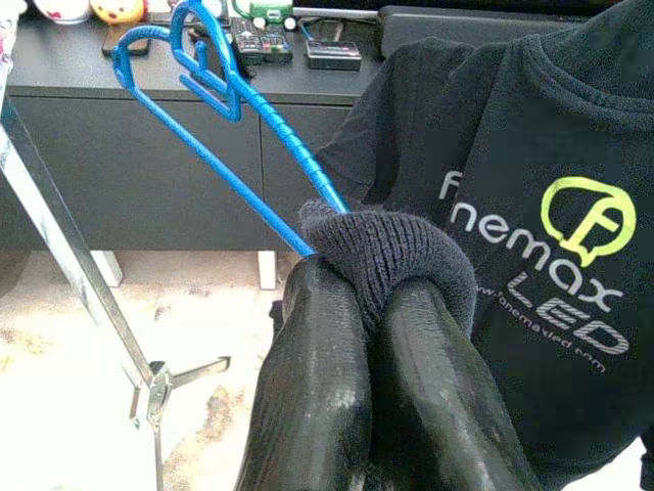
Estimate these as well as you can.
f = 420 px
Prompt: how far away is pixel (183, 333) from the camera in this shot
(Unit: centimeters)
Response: Roughly 95.6 cm.

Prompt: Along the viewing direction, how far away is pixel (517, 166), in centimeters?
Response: Roughly 33.1 cm.

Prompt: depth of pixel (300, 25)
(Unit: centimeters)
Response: Roughly 83.4 cm.

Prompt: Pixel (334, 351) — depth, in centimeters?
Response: Roughly 6.1 cm.

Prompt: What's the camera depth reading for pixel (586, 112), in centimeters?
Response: Roughly 27.9 cm.

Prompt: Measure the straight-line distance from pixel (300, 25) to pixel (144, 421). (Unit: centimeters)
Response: Roughly 75.4 cm.

